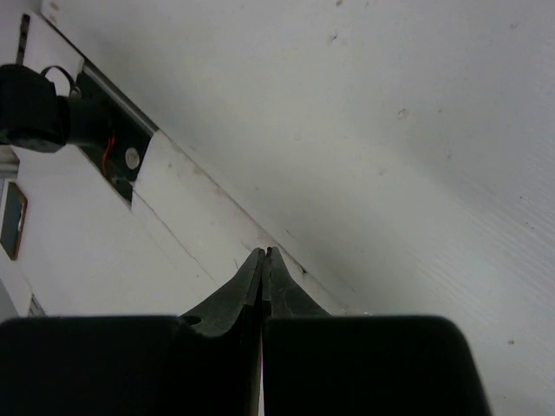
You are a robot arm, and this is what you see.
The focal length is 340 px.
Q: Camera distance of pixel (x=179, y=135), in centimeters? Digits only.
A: 41.0
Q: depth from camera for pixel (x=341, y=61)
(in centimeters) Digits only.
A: 28.2
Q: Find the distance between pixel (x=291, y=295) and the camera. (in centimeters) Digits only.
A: 9.2
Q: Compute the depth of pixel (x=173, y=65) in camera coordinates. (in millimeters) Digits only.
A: 404
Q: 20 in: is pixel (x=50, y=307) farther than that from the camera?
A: yes
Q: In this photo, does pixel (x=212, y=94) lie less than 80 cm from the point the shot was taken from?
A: yes
